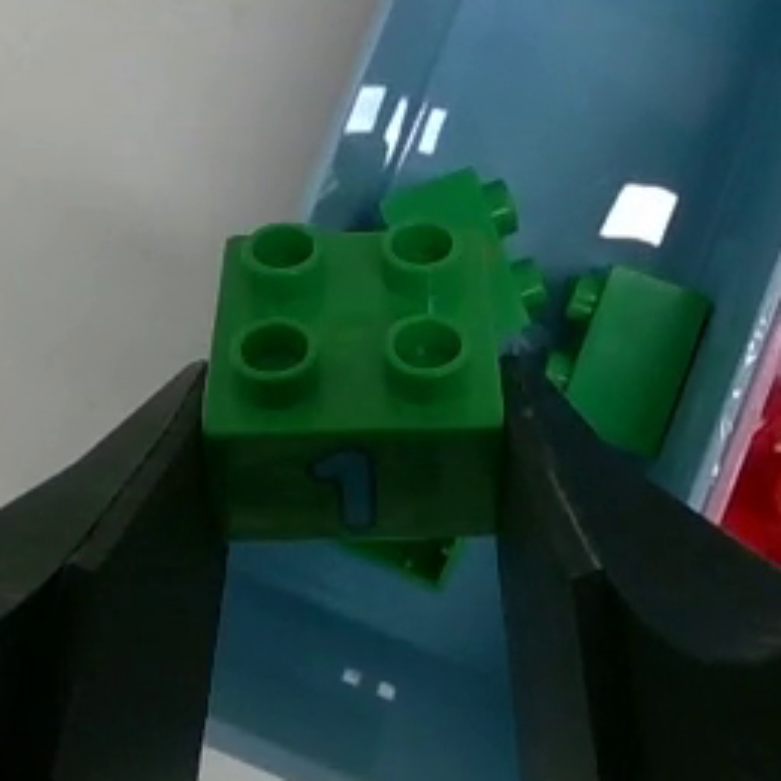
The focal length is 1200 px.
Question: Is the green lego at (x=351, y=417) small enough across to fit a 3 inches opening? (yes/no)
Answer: Yes

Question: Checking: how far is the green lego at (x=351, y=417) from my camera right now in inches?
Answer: 4.9

